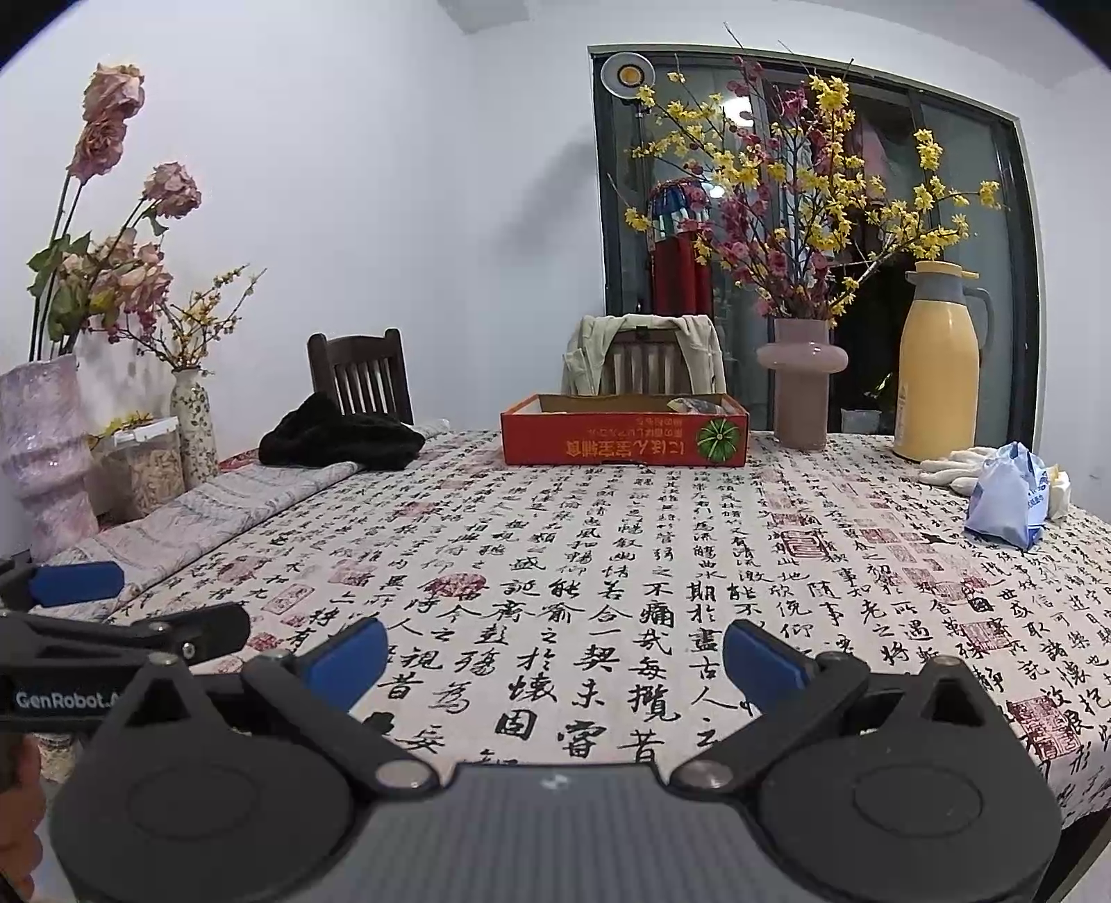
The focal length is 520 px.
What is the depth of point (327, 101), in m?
0.976
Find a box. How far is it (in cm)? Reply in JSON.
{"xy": [546, 428], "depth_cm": 67.7}
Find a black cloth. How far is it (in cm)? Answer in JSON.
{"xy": [314, 434], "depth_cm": 72.7}
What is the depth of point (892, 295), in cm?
312.7
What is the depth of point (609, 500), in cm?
54.3
